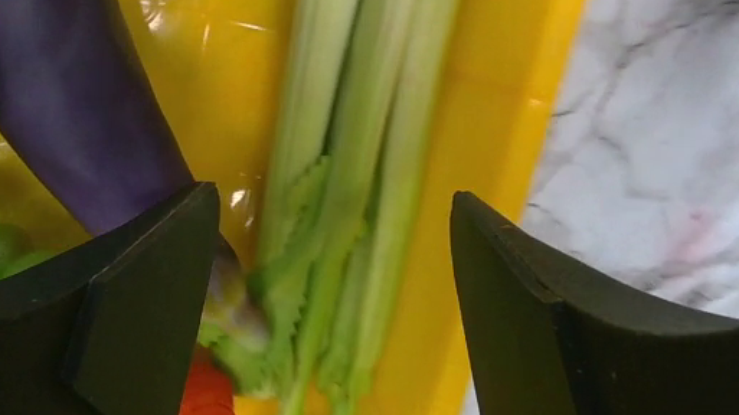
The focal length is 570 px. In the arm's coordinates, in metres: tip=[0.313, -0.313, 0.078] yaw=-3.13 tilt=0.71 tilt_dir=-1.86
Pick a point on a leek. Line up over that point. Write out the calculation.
Leek: at (372, 42)
Where the gripper would land: (306, 169)
Error right in the picture: about 0.020 m
Error up in the picture: about 0.041 m
Picture right, in the arm's axes = (cos(yaw), sin(yaw)) = (cos(-3.13), sin(-3.13)) = (-1.000, -0.012)
Picture up, in the arm's axes = (-sin(yaw), cos(yaw)) = (0.012, -1.000)
Move = error right * picture right + error up * picture up = 0.020 * (-1.000, -0.012) + 0.041 * (0.012, -1.000) = (-0.020, -0.041) m
Goal = tip + move = (0.313, -0.313) + (-0.020, -0.041) = (0.293, -0.354) m
Distance to move = sqrt((-0.020)^2 + (-0.041)^2) = 0.046 m
Lined up before moving (within 0.02 m)? 0.046 >= 0.02, so no
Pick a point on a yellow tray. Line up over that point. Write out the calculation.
Yellow tray: at (545, 42)
Where the gripper would land: (306, 169)
Error right in the picture: about 0.059 m
Error up in the picture: about 0.042 m
Picture right, in the arm's axes = (cos(yaw), sin(yaw)) = (cos(-3.13), sin(-3.13)) = (-1.000, -0.012)
Picture up, in the arm's axes = (-sin(yaw), cos(yaw)) = (0.012, -1.000)
Move = error right * picture right + error up * picture up = 0.059 * (-1.000, -0.012) + 0.042 * (0.012, -1.000) = (-0.058, -0.043) m
Goal = tip + move = (0.313, -0.313) + (-0.058, -0.043) = (0.255, -0.356) m
Distance to move = sqrt((-0.058)^2 + (-0.043)^2) = 0.072 m
Lined up before moving (within 0.02 m)? 0.072 >= 0.02, so no
